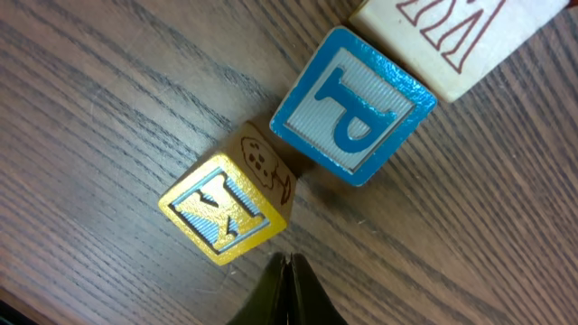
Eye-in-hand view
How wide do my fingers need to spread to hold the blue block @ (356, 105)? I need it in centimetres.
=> Around 3.0 centimetres, I'd say.
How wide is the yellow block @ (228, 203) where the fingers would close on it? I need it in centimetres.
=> That'd be about 4.0 centimetres.
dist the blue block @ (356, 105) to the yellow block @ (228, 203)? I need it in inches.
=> approx 1.8 inches
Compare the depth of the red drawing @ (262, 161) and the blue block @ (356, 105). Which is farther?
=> the red drawing
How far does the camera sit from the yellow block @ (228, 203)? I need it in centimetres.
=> 8.5 centimetres or so.
